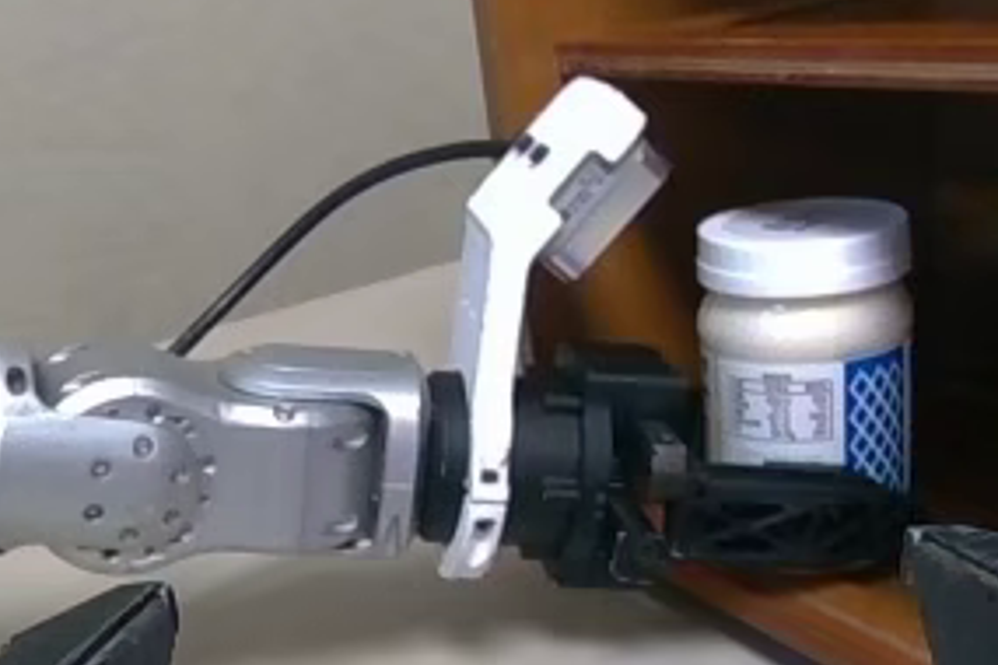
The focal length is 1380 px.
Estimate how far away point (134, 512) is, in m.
0.340
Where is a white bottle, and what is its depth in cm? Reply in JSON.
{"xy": [810, 313], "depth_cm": 35.5}
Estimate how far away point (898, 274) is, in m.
0.357
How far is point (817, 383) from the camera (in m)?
0.357
